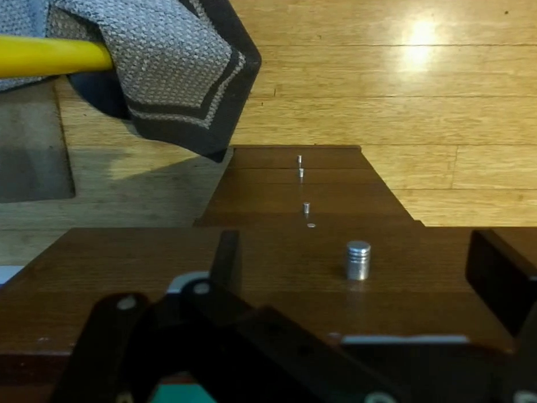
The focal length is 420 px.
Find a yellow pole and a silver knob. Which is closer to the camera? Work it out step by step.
Yellow pole: pixel (10, 56), depth ≈ 65.4 cm
Silver knob: pixel (358, 261), depth ≈ 20.0 cm
Depths: 20.0 < 65.4
Closer: silver knob
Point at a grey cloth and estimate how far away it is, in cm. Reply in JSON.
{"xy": [170, 65], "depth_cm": 99.0}
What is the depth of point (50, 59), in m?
0.743
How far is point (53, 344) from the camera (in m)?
0.162
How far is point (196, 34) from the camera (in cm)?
99.8
